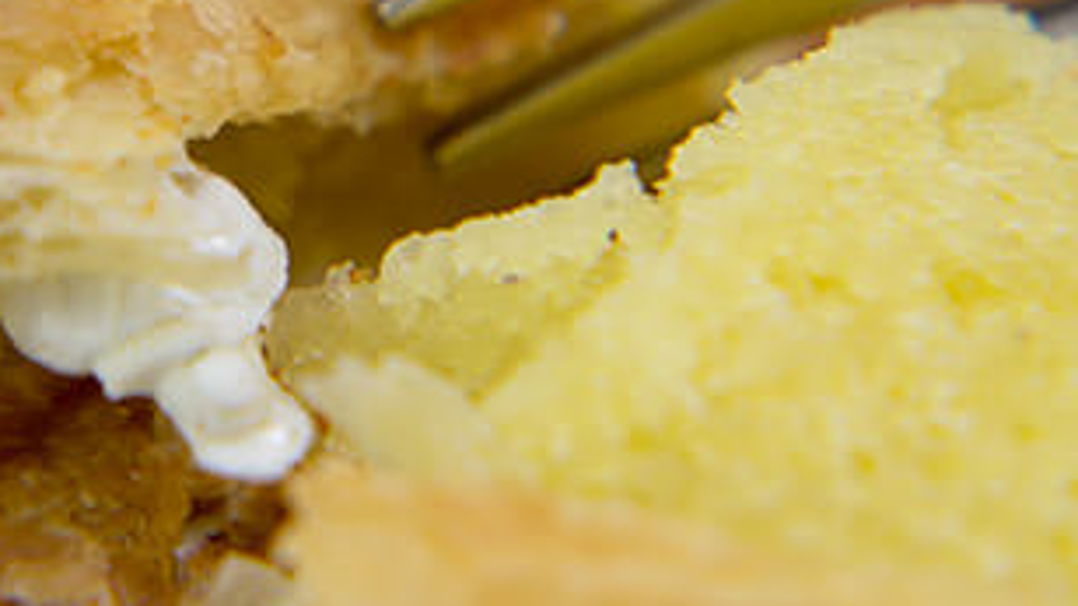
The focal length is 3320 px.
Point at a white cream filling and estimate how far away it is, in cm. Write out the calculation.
Pixel: (180, 331)
Endpoints: (26, 278), (309, 436)
Size in pixels = sqrt((309 - 26)^2 + (436 - 278)^2) = 324 px
Real size ≈ 1.2 cm
Depth = focal length * real size / size in pixels = 3320 * 1.2 / 324 = 12.3 cm
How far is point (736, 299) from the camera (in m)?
0.123
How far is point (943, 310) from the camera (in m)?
0.122
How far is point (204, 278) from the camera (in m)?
0.128
